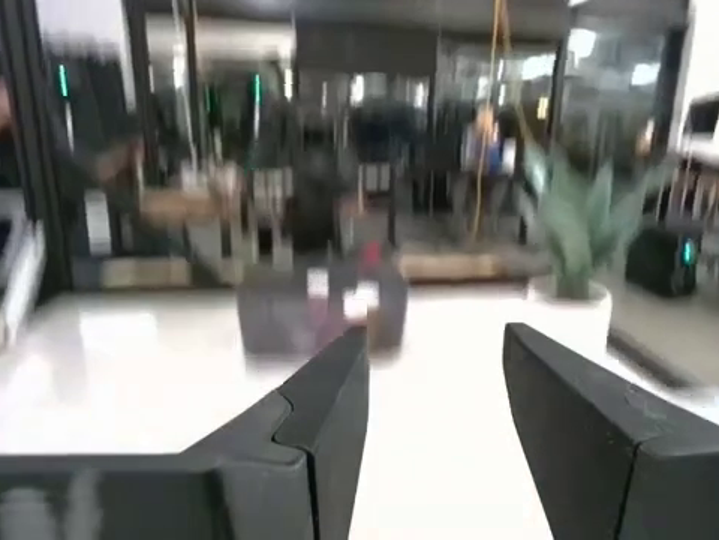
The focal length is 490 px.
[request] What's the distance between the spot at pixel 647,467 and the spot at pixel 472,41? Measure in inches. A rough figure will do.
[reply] Approximately 155 inches
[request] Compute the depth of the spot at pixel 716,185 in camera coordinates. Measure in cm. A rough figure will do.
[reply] Approximately 268 centimeters
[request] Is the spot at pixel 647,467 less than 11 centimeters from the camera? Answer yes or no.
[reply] Yes
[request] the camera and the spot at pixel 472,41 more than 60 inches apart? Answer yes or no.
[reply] Yes
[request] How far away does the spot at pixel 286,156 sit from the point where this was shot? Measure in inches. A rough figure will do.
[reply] Approximately 23 inches
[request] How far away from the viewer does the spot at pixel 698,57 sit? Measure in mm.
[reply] Approximately 3508 millimeters
